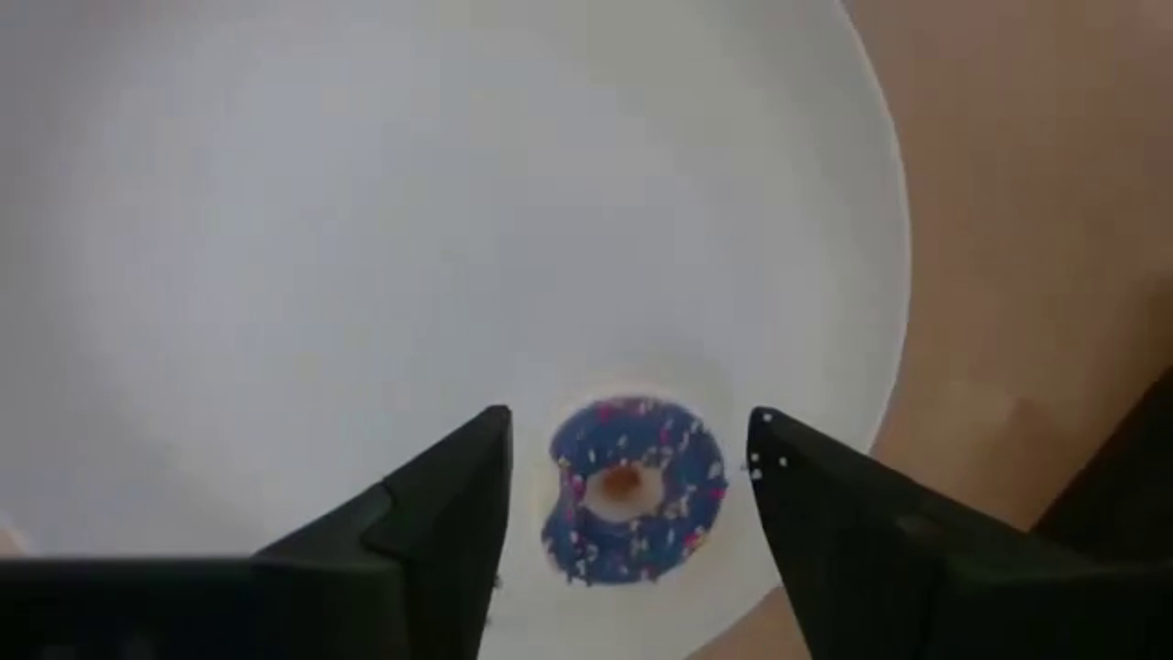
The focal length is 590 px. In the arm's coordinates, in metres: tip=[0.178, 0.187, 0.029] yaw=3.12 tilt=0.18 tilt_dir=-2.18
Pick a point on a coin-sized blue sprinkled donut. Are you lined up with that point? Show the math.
Coin-sized blue sprinkled donut: at (631, 486)
Going straight down, the gripper lands at: (618, 378)
Gap right in the picture ≈ 0.004 m
Gap up in the picture ≈ -0.026 m
Picture right, in the arm's axes = (cos(yaw), sin(yaw)) = (cos(3.12), sin(3.12)) = (-1.000, 0.022)
Picture up, in the arm's axes = (-sin(yaw), cos(yaw)) = (-0.022, -1.000)
Move = gap right × picture right + gap up × picture up = 0.004 × (-1.000, 0.022) + (-0.026) × (-0.022, -1.000) = (-0.003, 0.026) m
Target = tip + move = (0.178, 0.187) + (-0.003, 0.026) = (0.175, 0.213) m
Length of the move = √((-0.003)² + 0.026²) = 0.026 m
Lined up (within 0.02 m)? 0.026 ≥ 0.02, so no
